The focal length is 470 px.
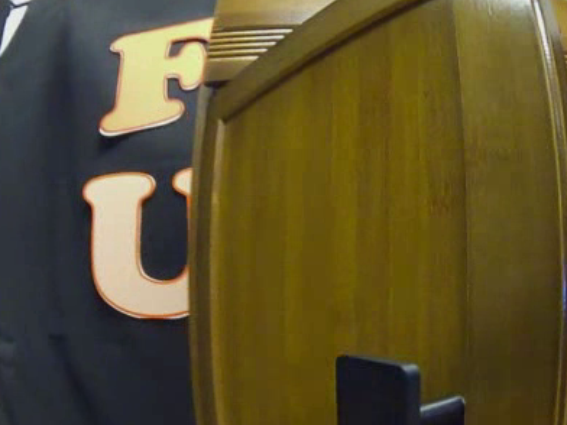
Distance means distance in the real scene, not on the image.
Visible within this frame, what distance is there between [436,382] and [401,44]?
0.15m

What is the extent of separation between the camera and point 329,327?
20.7 cm

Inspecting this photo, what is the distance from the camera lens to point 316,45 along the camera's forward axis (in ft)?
0.81

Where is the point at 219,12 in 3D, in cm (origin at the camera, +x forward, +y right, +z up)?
(38.5, -6.5, 20.9)

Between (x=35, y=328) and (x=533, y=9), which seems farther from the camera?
(x=35, y=328)

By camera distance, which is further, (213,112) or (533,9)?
(213,112)

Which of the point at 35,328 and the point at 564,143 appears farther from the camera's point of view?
the point at 35,328

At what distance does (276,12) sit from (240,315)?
0.957 feet

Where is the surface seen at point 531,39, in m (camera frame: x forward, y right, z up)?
(0.124, 0.073, 0.067)

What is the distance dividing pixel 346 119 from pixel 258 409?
0.682 feet

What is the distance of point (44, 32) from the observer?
1.01 metres

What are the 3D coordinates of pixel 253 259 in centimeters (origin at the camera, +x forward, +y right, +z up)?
(29.1, -1.9, -3.3)

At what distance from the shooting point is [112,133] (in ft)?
3.11

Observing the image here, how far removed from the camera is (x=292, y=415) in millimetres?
235

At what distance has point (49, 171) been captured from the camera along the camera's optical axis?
95.1 centimetres

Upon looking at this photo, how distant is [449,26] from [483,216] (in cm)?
8.8

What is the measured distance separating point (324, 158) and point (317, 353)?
0.11 m

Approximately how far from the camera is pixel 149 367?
0.88 m

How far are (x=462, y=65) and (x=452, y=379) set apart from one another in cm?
12.4

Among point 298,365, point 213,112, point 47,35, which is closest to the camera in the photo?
point 298,365

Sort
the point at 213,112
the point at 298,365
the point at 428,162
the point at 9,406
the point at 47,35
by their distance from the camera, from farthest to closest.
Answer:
the point at 47,35
the point at 9,406
the point at 213,112
the point at 298,365
the point at 428,162

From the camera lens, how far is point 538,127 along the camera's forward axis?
0.12 m

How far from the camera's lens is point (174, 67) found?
3.181ft
